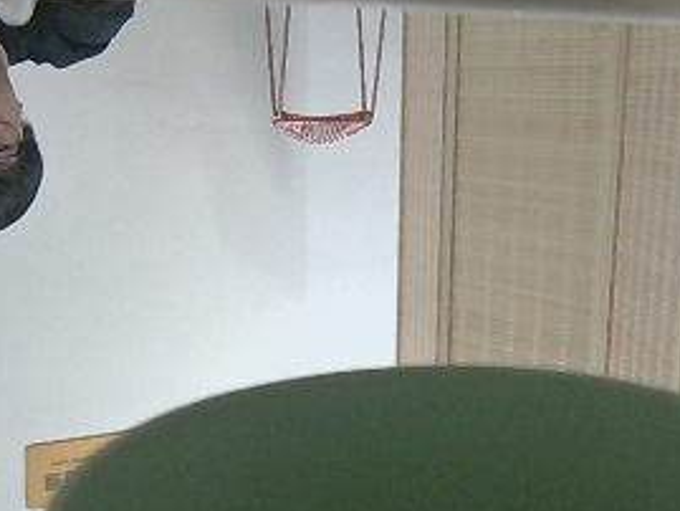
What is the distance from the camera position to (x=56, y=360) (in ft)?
8.403

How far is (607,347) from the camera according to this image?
177.1 centimetres

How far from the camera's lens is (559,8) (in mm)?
218

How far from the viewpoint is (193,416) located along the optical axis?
0.588 feet

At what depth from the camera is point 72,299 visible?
8.398ft

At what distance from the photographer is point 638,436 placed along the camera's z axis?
0.596ft

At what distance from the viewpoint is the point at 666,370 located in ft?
5.372

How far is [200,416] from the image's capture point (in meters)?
0.180

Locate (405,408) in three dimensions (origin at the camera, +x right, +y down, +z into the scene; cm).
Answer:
(1.0, 2.4, 18.6)

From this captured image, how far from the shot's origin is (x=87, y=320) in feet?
8.482
